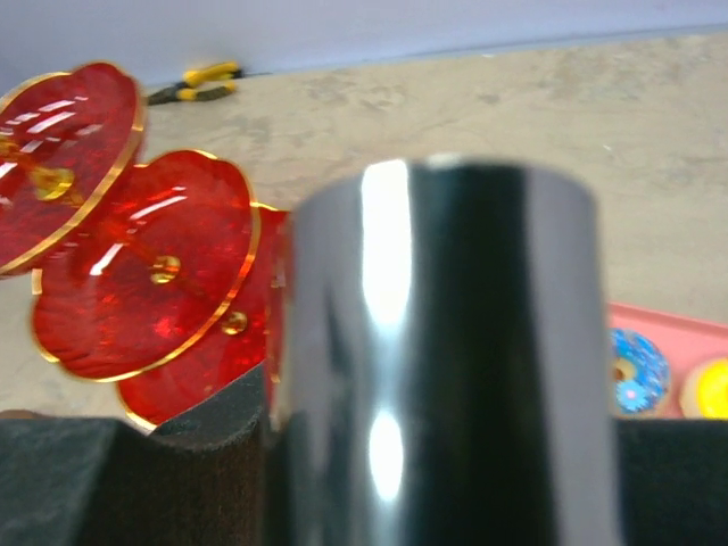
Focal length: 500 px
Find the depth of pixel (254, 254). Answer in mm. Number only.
338
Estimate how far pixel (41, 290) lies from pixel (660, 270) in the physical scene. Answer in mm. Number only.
487
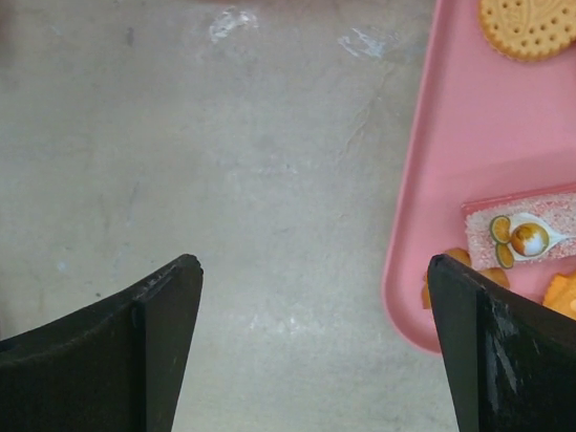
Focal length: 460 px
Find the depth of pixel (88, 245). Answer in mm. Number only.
306
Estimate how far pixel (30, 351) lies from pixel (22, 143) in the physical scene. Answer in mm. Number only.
281
